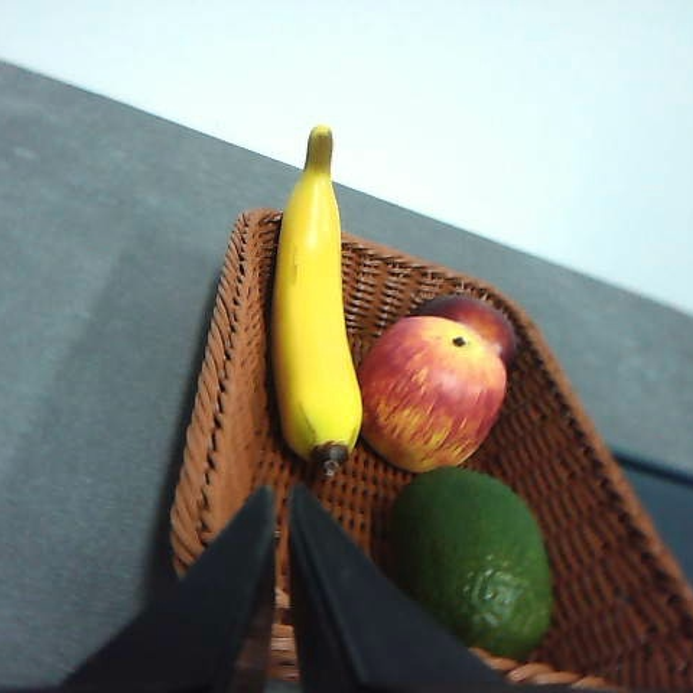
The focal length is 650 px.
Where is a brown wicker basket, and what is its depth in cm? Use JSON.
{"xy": [230, 361], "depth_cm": 25.7}
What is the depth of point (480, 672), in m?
0.068
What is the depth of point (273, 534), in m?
0.102
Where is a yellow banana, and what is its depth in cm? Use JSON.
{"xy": [312, 302], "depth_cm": 33.8}
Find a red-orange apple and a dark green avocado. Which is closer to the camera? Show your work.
Red-orange apple: pixel (435, 394), depth: about 29.7 cm
Dark green avocado: pixel (474, 560), depth: about 22.5 cm
Comparison: 22.5 < 29.7
Answer: dark green avocado
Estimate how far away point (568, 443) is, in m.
0.320
